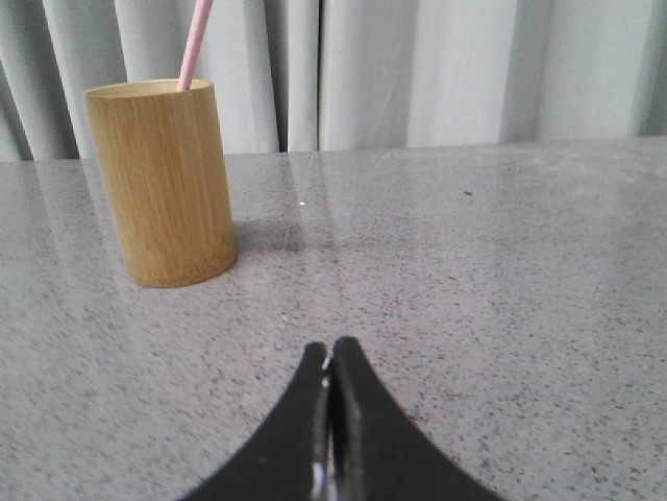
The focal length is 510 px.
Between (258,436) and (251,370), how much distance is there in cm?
19.9

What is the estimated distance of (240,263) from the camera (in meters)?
0.38

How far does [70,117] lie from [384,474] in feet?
2.55

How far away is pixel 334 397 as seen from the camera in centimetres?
9.0

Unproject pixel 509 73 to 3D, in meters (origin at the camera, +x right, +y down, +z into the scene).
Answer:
(0.218, -0.200, 0.629)

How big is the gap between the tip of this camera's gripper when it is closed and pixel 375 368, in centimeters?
15.3

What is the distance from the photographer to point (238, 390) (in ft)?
0.84

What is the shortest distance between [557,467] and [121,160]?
279mm

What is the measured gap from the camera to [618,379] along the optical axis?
9.73 inches

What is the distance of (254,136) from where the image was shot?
67.8 centimetres

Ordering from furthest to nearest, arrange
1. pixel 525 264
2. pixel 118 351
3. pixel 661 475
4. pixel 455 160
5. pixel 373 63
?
pixel 373 63, pixel 455 160, pixel 525 264, pixel 118 351, pixel 661 475

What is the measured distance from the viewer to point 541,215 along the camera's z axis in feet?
1.44

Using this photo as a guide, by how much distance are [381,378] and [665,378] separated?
134 millimetres

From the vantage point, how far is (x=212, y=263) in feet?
1.18

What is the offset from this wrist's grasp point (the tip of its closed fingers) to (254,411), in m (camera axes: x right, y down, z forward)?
(-0.038, 0.049, 0.125)

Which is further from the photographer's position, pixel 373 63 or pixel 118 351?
pixel 373 63

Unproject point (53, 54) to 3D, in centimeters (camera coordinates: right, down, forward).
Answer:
(-36.3, -24.1, 68.0)

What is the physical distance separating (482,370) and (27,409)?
0.734 feet

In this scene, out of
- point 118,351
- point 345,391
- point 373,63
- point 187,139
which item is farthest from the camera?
point 373,63

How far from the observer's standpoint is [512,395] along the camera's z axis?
24.2cm

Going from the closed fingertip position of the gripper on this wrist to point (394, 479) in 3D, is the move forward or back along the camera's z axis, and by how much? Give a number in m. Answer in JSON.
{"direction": "back", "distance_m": 0.052}

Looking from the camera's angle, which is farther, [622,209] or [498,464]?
[622,209]

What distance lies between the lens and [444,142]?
0.69m

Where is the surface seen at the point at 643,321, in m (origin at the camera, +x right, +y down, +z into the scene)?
(0.175, 0.047, 0.289)

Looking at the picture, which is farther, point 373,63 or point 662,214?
point 373,63

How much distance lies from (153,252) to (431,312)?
0.18m

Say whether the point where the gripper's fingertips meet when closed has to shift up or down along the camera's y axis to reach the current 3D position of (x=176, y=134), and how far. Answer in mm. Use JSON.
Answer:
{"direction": "up", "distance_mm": 95}
